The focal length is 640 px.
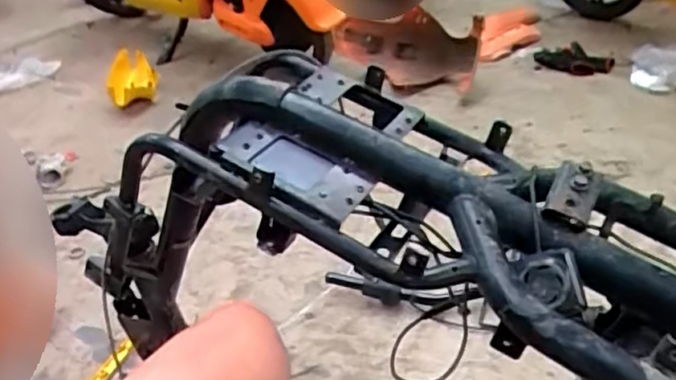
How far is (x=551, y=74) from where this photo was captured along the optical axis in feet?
5.830

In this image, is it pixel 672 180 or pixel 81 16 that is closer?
pixel 672 180

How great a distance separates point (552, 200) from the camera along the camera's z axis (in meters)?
0.529

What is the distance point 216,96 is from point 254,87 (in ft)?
0.194

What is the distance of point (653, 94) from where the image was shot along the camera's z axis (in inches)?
65.66

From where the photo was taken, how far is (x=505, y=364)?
3.220 ft

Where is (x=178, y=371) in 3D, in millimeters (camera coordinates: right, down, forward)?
(-117, 133, 469)

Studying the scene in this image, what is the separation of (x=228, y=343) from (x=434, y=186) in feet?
0.710

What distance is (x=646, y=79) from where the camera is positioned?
5.541 ft

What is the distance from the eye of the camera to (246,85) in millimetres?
586

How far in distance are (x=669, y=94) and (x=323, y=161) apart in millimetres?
1419

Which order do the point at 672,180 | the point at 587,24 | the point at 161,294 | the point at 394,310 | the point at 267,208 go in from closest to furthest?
the point at 267,208, the point at 161,294, the point at 394,310, the point at 672,180, the point at 587,24

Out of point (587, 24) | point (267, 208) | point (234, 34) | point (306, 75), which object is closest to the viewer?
point (267, 208)

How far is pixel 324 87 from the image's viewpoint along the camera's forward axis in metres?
0.648

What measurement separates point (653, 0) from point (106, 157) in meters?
1.742

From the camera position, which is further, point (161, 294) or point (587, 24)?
point (587, 24)

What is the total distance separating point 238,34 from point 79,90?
0.534 meters

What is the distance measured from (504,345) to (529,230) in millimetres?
95

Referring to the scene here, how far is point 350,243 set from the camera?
0.502 metres

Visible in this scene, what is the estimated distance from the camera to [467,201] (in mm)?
529

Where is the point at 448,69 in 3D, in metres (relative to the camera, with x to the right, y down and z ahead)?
(0.274, -0.299, 1.583)

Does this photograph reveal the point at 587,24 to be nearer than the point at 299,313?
No

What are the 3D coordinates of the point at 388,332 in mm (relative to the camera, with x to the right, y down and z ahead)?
(83, 235, 1058)
